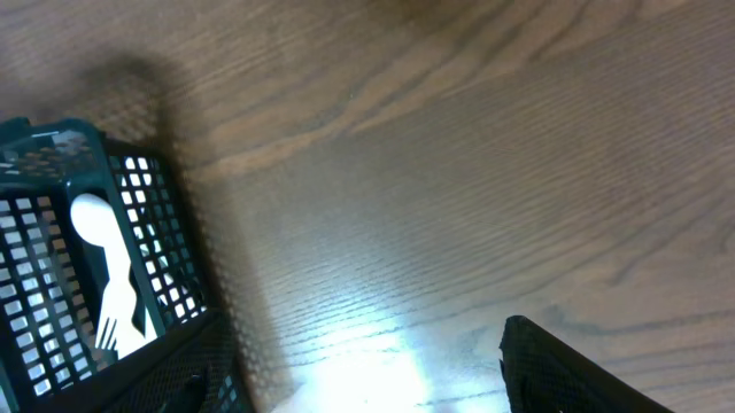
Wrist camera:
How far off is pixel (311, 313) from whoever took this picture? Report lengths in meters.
0.313m
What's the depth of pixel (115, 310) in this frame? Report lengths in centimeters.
30.8cm
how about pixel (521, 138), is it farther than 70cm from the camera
no
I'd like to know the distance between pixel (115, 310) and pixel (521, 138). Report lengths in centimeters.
35.5cm
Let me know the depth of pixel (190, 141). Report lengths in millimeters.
310mm
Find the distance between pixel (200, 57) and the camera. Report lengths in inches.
11.9in
